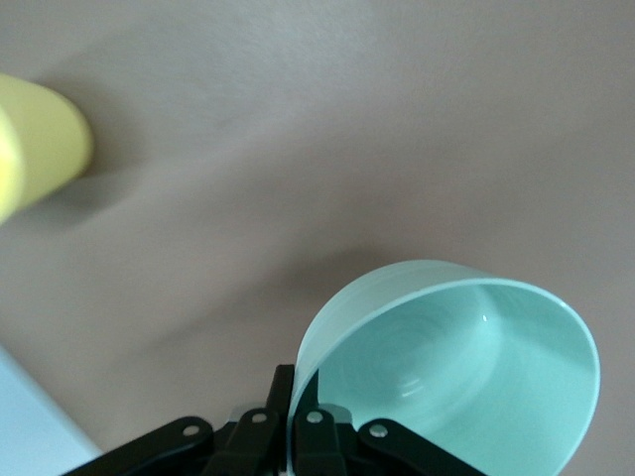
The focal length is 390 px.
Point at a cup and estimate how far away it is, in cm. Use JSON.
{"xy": [468, 356], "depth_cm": 19.0}
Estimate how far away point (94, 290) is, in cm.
26.3
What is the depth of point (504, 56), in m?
0.23
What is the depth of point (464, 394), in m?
0.19
